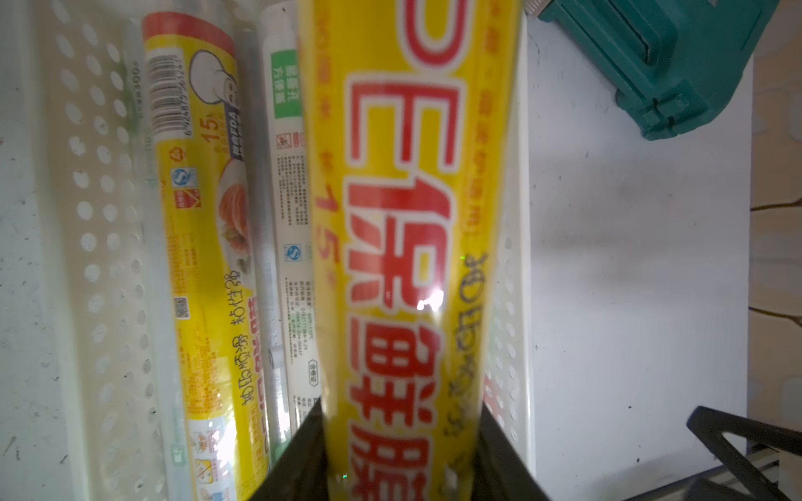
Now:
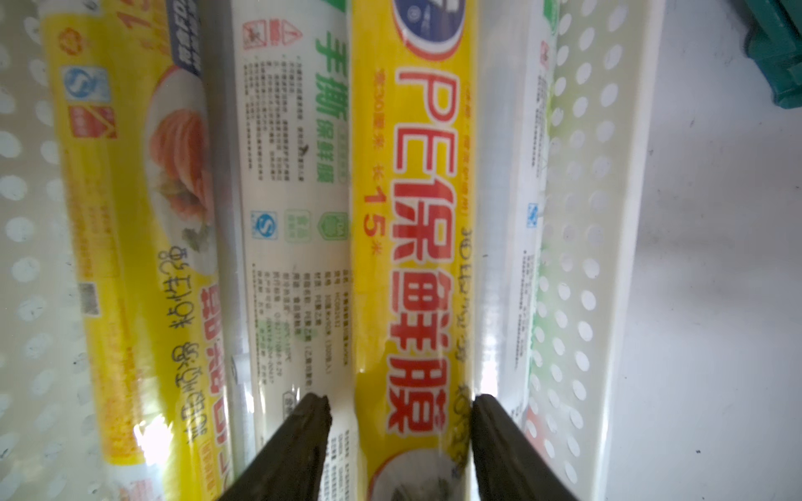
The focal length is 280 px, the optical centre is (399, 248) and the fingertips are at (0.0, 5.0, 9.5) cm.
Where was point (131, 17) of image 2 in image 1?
[209, 135]
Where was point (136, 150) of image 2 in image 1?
[211, 213]
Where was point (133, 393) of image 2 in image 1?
[209, 368]
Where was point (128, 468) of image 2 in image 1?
[205, 421]
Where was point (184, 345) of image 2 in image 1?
[239, 336]
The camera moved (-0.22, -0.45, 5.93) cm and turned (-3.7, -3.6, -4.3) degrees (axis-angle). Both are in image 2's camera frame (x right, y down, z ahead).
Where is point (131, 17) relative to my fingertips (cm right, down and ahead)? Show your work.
In image 1: (209, 135)
Lens distortion: small
Corrected for the turn = (209, 135) rotated by (3.7, 3.6, 4.3) degrees = (238, 105)
Shift in x = 238 - 131 = 107 px
Pixels from centre = 238 - 399 = -161 px
Depth = (focal length * move right - pixels from centre * move ahead) / shift = (280 * (-0.22) - (-161) * 5.93) / 107 = (-61.6 - (-954.73)) / 107 = 893.13 / 107 = 8.3 cm
Right of the camera: about -8.0 cm
Down from the camera: about -6.5 cm
Offset = (right, down, depth) - fingertips = (-8.0, -6.5, 8.3) - (0.0, 5.0, 9.5) = (-8.0, -11.5, -1.2) cm
If I closed now, would that point be between the fingertips? no
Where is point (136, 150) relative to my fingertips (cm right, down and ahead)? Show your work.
In image 1: (211, 213)
Lens distortion: small
Corrected for the turn = (211, 213) rotated by (3.7, 3.6, 4.3) degrees = (237, 183)
Shift in x = 237 - 136 = 101 px
Pixels from centre = 237 - 399 = -162 px
Depth = (focal length * move right - pixels from centre * move ahead) / shift = (280 * (-0.22) - (-162) * 5.93) / 101 = (-61.6 - (-960.66)) / 101 = 899.06 / 101 = 8.9 cm
Right of the camera: about -8.4 cm
Down from the camera: about -2.9 cm
Offset = (right, down, depth) - fingertips = (-8.4, -2.9, 8.9) - (0.0, 5.0, 9.5) = (-8.4, -7.9, -0.6) cm
If I closed now, would that point be between the fingertips? no
